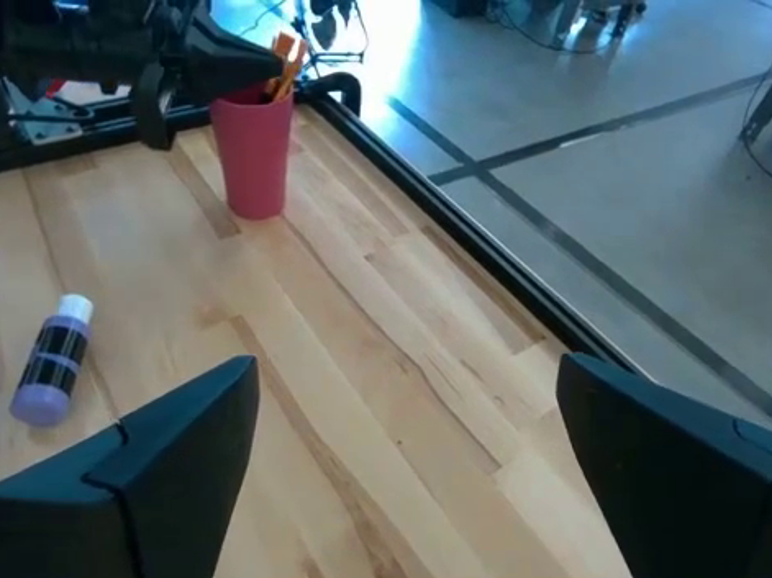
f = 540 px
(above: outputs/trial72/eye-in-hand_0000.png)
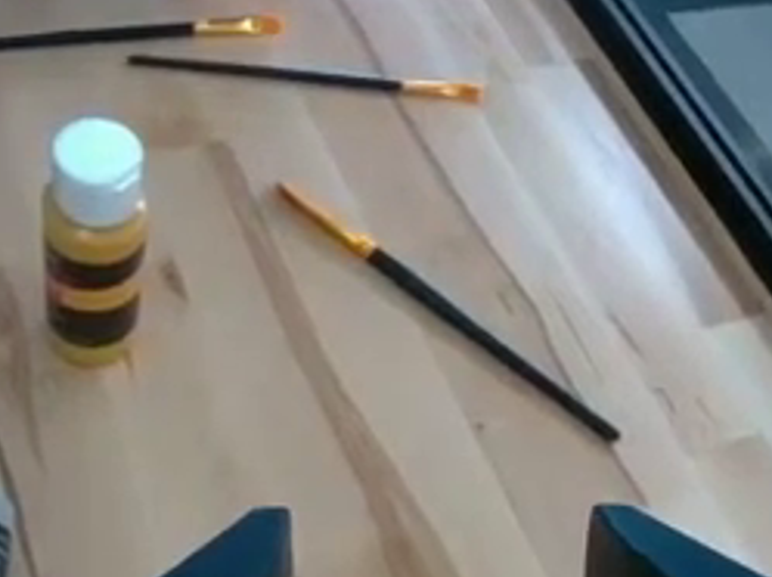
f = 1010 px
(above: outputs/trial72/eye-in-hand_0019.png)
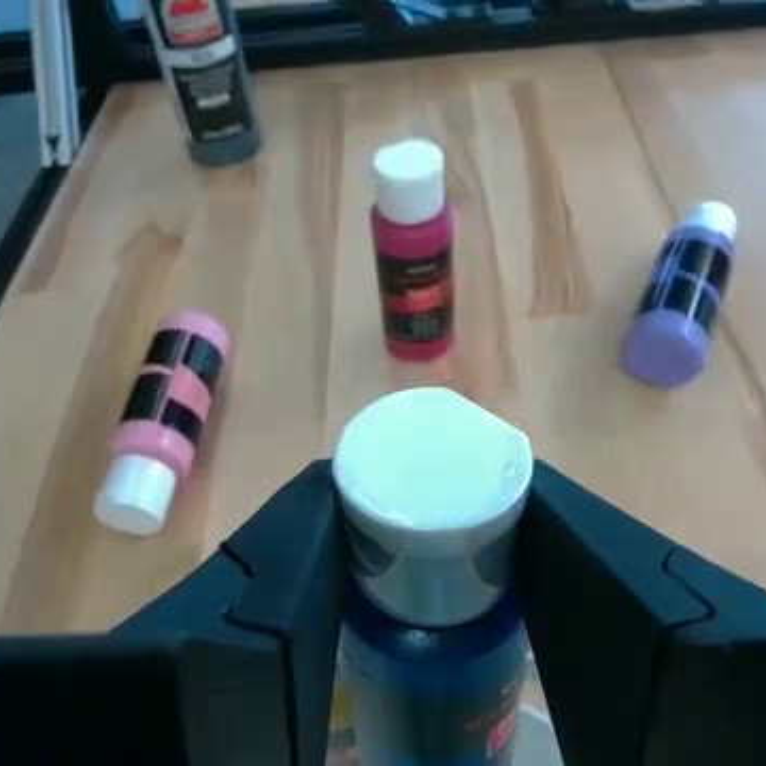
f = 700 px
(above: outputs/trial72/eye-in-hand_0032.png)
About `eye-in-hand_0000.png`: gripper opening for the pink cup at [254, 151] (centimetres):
6.2
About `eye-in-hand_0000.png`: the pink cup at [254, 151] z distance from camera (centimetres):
47.7
